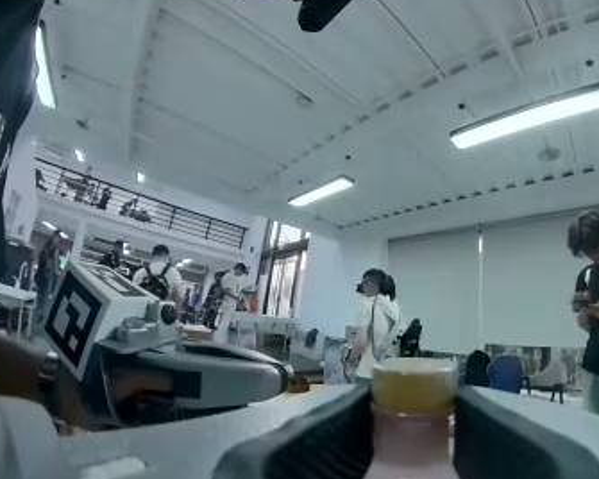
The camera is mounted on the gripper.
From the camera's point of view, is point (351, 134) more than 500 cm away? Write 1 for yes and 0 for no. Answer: 0
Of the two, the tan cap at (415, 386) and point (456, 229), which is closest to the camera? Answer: the tan cap at (415, 386)
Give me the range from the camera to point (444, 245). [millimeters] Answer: about 3813 mm
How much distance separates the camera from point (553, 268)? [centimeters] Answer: about 230.1 cm
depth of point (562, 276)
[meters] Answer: about 2.184 m
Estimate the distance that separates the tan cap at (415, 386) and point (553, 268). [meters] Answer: about 3.760 m
